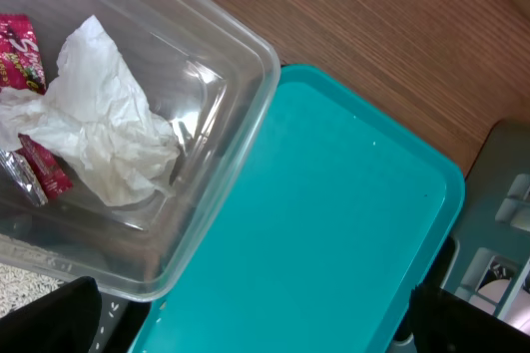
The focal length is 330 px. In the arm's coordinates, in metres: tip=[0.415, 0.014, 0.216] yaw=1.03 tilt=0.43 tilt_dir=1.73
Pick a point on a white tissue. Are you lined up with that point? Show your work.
White tissue: at (92, 121)
Spot straight below the gripper: (176, 175)
Offset right in the picture ≈ -0.064 m
Offset up in the picture ≈ 0.049 m
Picture right, in the arm's axes = (cos(yaw), sin(yaw)) = (cos(1.03), sin(1.03)) = (0.515, 0.857)
Picture up, in the arm's axes = (-sin(yaw), cos(yaw)) = (-0.857, 0.515)
Move = offset right * picture right + offset up * picture up = -0.064 * (0.515, 0.857) + 0.049 * (-0.857, 0.515) = (-0.075, -0.030) m
Target = tip + move = (0.415, 0.014) + (-0.075, -0.030) = (0.340, -0.016) m
Length of the move = sqrt((-0.075)^2 + (-0.030)^2) = 0.081 m
Lined up (within 0.02 m)? 0.081 >= 0.02, so no
